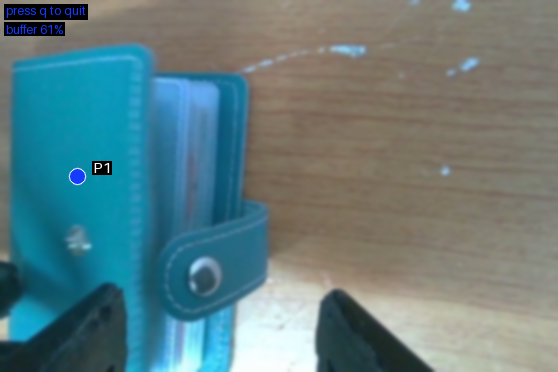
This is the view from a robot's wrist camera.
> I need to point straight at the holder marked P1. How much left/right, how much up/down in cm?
4.1cm left / 1.8cm up
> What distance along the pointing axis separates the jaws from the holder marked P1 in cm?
roughly 2.8cm
